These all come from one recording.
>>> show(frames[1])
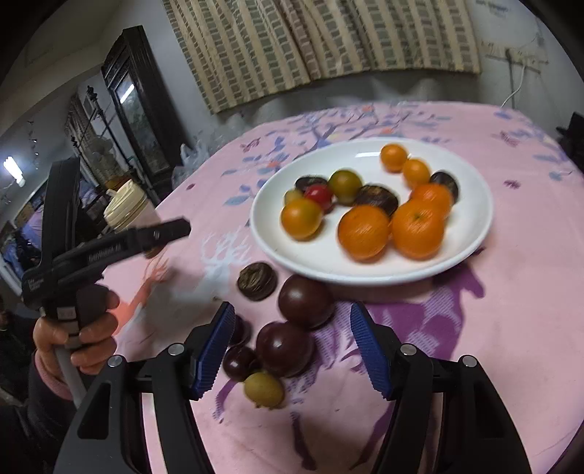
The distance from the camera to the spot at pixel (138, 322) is twenty-three centimetres.
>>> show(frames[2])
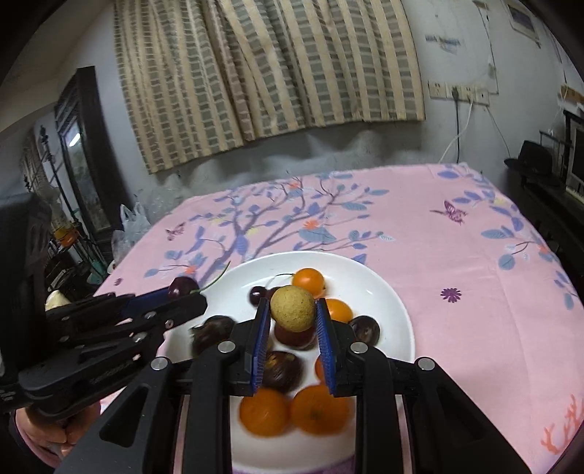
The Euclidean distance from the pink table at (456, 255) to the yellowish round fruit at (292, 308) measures twenty-seven centimetres.
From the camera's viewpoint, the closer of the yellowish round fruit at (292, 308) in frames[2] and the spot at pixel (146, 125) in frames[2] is the yellowish round fruit at (292, 308) in frames[2].
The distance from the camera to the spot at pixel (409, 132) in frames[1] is thirty-four centimetres.
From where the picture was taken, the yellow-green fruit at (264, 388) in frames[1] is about twelve centimetres away.
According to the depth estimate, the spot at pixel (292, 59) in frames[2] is sixty-six centimetres from the camera.
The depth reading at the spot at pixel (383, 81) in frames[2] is sixty centimetres.
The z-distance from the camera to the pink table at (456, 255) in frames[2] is twenty-five centimetres.
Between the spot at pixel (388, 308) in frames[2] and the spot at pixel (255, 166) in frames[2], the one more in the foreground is the spot at pixel (388, 308) in frames[2].
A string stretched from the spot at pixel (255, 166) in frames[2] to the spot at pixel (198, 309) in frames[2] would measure one hundred two centimetres.
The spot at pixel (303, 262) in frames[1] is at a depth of twenty centimetres.
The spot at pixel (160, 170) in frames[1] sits one hundred fifty centimetres from the camera.
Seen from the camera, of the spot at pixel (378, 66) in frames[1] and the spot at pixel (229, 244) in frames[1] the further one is the spot at pixel (378, 66) in frames[1].
